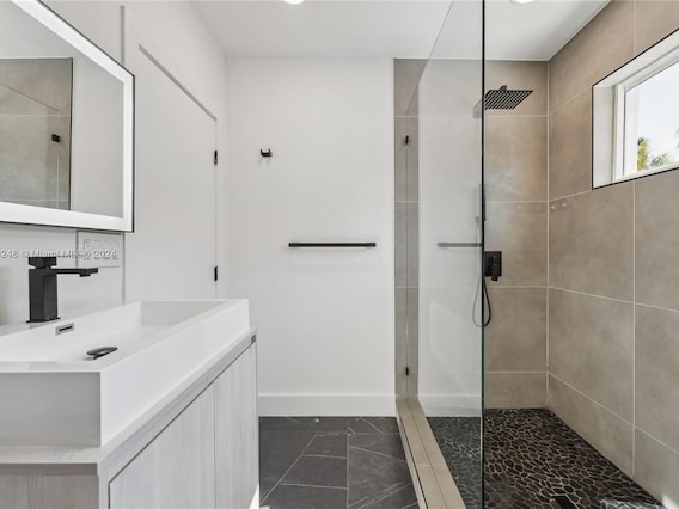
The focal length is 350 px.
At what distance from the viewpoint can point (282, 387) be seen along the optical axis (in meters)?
2.46

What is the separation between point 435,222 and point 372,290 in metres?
0.93

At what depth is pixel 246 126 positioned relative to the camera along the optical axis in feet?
8.02

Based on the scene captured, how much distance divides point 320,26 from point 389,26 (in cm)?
40

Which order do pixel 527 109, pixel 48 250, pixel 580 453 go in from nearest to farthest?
pixel 48 250, pixel 580 453, pixel 527 109

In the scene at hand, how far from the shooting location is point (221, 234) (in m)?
2.34

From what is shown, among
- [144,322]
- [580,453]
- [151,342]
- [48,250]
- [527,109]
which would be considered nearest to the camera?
[151,342]

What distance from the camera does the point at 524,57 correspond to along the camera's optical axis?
7.66 feet

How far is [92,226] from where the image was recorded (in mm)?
1113

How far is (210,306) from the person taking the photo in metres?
1.26

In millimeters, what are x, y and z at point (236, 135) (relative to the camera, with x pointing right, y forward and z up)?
(-713, 2447, 822)

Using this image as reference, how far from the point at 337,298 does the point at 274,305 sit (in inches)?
17.6

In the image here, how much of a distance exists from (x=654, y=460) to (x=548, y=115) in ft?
6.70

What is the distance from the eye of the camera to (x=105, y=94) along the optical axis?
1.18 m

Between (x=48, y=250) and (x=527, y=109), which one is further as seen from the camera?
(x=527, y=109)

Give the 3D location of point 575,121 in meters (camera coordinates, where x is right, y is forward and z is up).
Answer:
(1.45, 2.13, 0.82)

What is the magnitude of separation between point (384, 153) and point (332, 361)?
1492mm

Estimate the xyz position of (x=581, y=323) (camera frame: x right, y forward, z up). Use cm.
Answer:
(146, 209, -41)

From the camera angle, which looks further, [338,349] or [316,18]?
[338,349]

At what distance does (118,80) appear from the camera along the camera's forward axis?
124cm

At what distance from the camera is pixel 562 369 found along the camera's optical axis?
2244 millimetres

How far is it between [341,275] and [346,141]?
0.93 m

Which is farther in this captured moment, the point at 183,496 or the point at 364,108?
the point at 364,108
